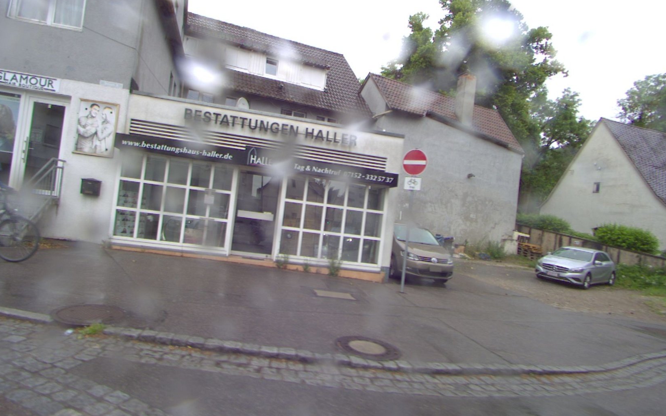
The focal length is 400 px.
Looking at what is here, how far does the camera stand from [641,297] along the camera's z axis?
1537 centimetres

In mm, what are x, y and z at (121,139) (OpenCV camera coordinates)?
(-5029, -1557, 9287)

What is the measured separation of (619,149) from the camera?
27.6 metres

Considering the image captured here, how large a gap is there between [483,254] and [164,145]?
18.9 metres

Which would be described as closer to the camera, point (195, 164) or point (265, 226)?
point (195, 164)

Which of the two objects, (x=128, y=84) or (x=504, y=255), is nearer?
(x=128, y=84)

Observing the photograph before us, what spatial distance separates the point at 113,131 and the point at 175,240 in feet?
9.57

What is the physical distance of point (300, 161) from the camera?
32.5ft

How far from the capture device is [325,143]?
1056cm

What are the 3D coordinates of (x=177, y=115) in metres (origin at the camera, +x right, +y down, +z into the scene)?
(-3.87, -2.21, 9.78)

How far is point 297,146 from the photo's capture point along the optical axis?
34.4ft

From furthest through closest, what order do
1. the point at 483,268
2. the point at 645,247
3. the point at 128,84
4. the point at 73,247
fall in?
the point at 645,247 → the point at 483,268 → the point at 128,84 → the point at 73,247

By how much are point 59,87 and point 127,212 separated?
3214 mm

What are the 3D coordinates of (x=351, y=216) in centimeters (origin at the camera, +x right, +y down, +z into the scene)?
(49, 23, 1099)

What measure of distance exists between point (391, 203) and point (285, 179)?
298 cm

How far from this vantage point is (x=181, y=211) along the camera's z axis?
9511 mm

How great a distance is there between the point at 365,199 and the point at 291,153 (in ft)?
7.31

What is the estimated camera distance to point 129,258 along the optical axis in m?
8.48

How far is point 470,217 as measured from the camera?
23.5 m

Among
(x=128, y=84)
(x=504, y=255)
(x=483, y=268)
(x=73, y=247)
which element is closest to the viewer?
(x=73, y=247)

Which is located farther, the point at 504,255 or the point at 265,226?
the point at 504,255

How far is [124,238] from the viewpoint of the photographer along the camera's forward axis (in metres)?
9.08

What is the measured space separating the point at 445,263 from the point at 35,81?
11261mm
